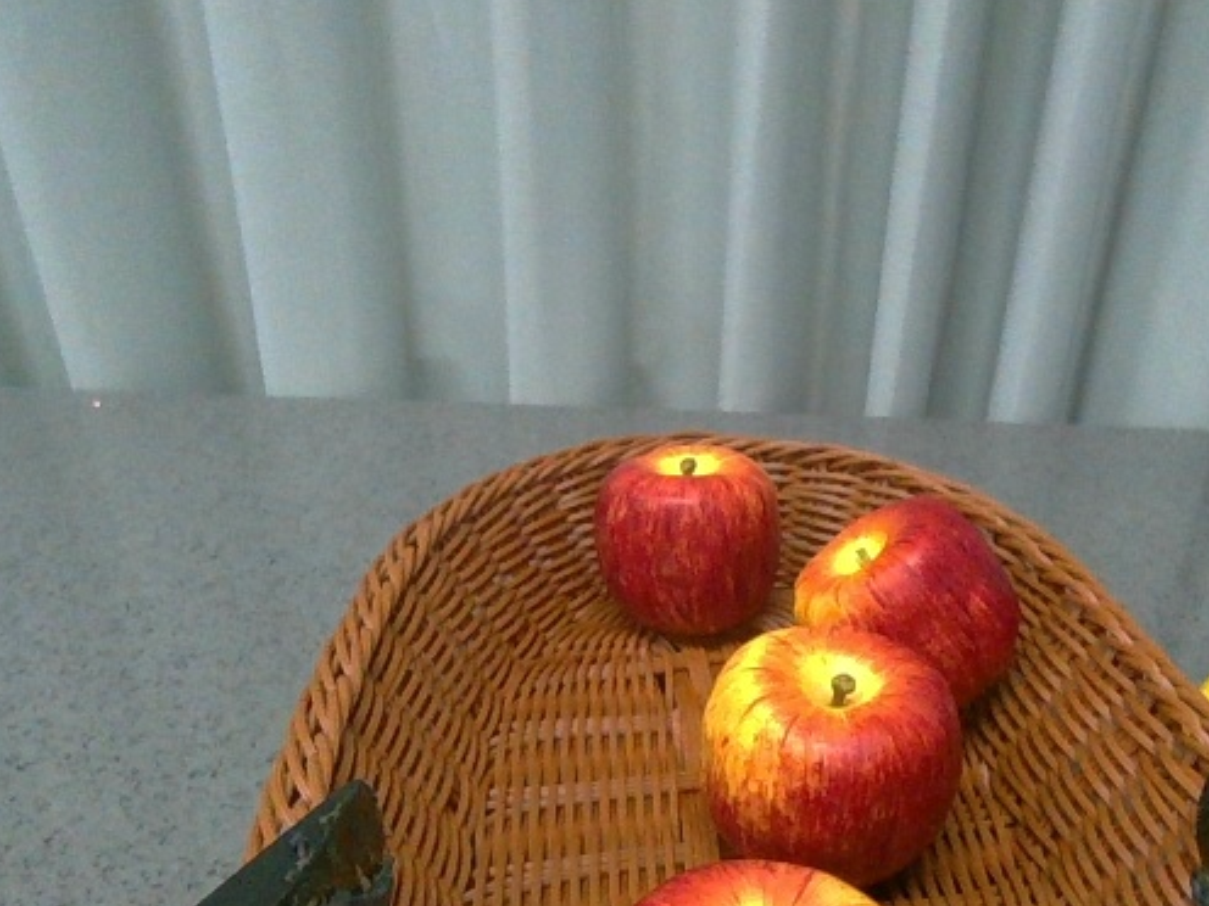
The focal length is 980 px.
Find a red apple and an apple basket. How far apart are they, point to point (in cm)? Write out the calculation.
Red apple: pixel (688, 529), depth ≈ 34.0 cm
Apple basket: pixel (520, 729), depth ≈ 33.4 cm
Difference in the image plane ≈ 9.0 cm
Depth difference = 34.0 - 33.4 = 0.6 cm
Distance = sqrt(difference in the image plane^2 + depth difference^2) = sqrt(9.0^2 + 0.6^2) = 9.0 cm
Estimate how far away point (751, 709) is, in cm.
24.7
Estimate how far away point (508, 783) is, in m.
0.312
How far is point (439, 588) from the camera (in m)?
0.339
